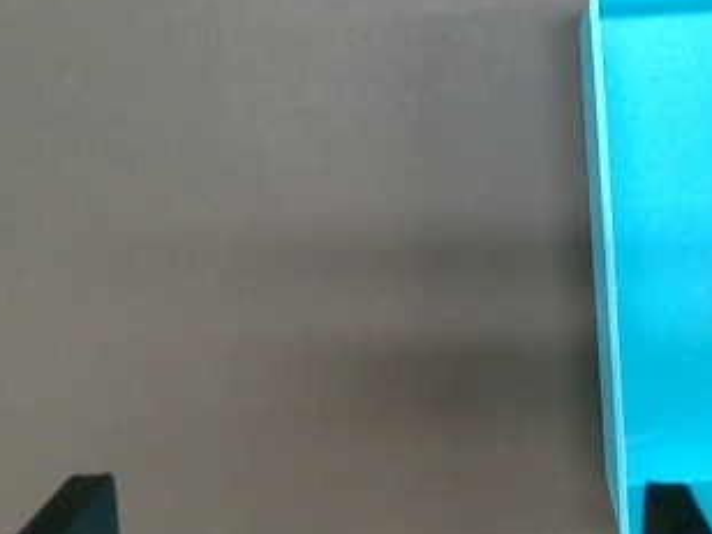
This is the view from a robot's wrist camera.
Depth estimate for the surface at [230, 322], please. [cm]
57.2 cm

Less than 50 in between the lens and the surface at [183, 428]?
yes

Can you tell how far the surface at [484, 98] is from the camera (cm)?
53.2 cm

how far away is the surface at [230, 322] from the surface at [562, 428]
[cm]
21.8 cm

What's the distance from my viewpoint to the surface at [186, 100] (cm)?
55.0 cm

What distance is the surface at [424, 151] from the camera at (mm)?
541 mm

